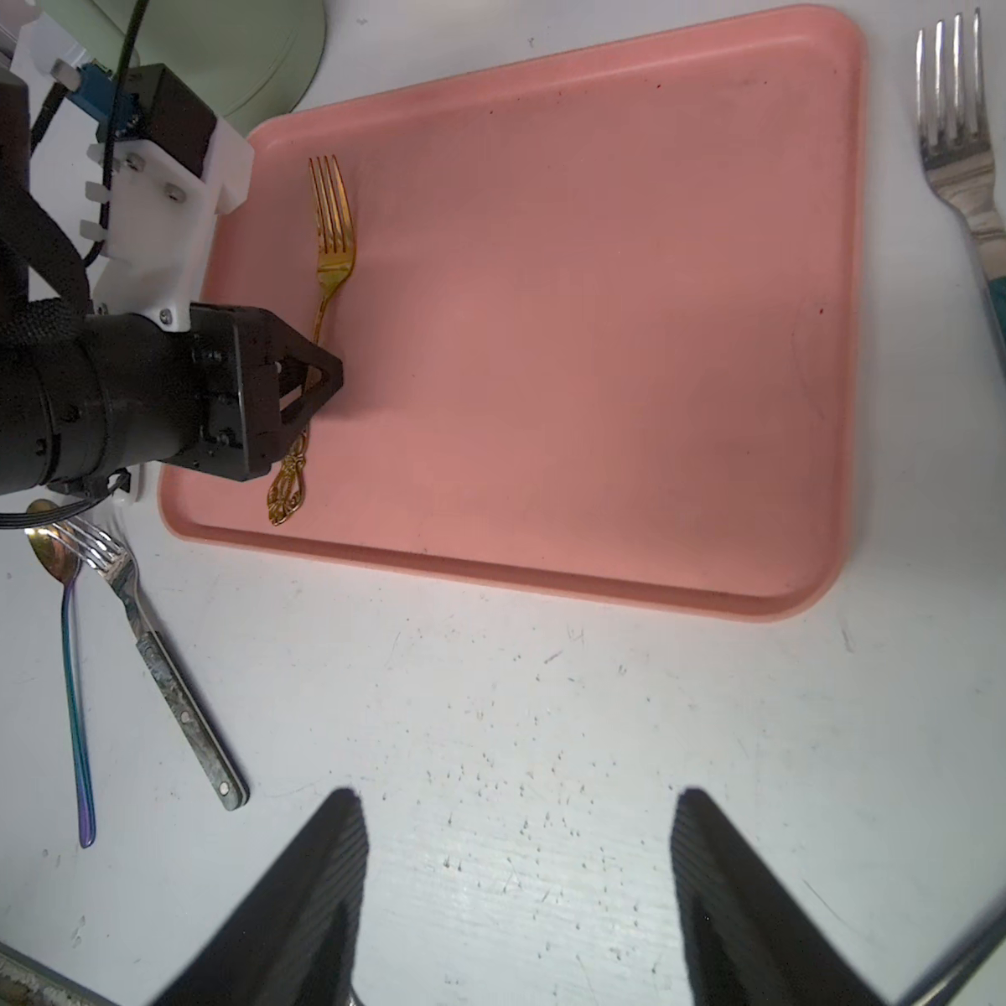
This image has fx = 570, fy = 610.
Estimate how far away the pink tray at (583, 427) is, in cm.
29.9
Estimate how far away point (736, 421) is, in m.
0.252
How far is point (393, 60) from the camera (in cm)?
36.8
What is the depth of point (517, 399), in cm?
29.1
